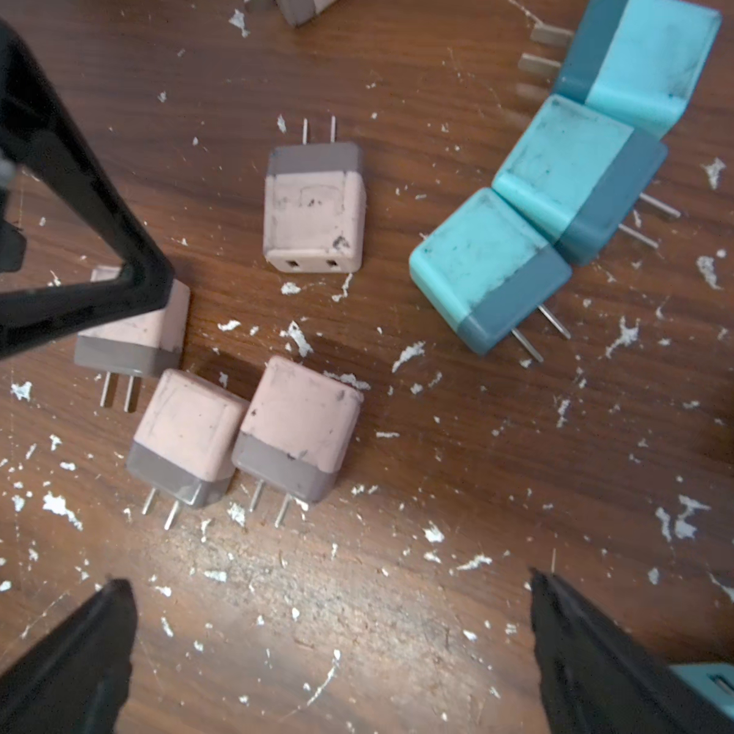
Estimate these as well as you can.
Q: Across and up/down, how far is the teal plug at (485, 266) from where the TCP is pointing? Roughly is fine. Answer in a sentence.
A: Before approaching the teal plug at (485, 266), the arm must first move 6 cm to the right and 5 cm up.
Q: In gripper-forward terms, how far away is the teal plug at (485, 266) from the tips? Roughly is fine. Answer in a sentence.
A: The gripper's remaining advance to be level with the teal plug at (485, 266) is 9 cm.
